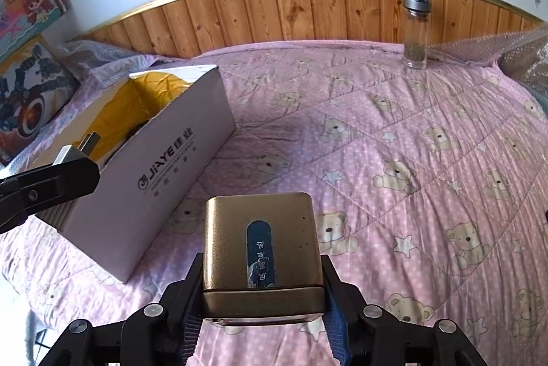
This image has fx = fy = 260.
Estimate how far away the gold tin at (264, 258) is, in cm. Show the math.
Actual size ~ 4.4 cm
Edges: (204, 262), (319, 256)
Apparent size = sqrt((319 - 204)**2 + (262 - 256)**2) = 115 px
Depth = focal length * actual size / apparent size = 260 * 4.4 / 115 = 9.9 cm
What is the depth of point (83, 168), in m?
0.11
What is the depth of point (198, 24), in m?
0.68
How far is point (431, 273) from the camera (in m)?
0.22
